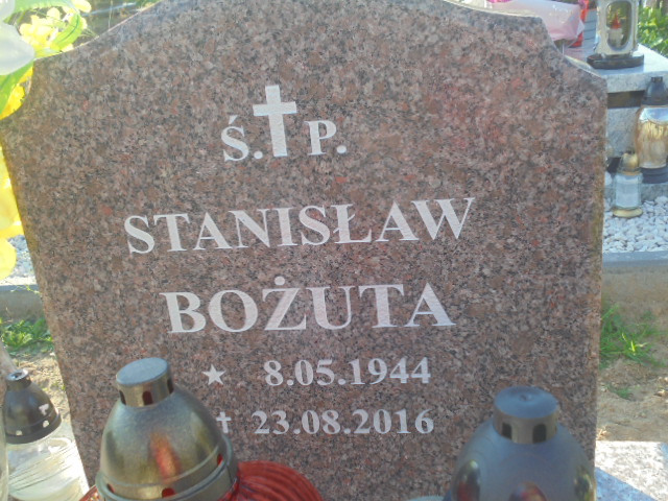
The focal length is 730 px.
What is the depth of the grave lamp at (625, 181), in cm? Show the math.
Edge pixels: (627, 152), (627, 218)
Actual span ≈ 17.4 cm
Span in the image = 218 − 152 = 66 px
Distance = focal length × actual span / span in the image = 730 × 17.4 / 66 = 192.5 cm
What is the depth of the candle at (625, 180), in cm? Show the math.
Edge pixels: (628, 151), (627, 218)
Actual span ≈ 17.4 cm
Span in the image = √((628 − 627)² + (218 − 151)²) = 67 px
Distance = focal length × actual span / span in the image = 730 × 17.4 / 67 = 189.6 cm
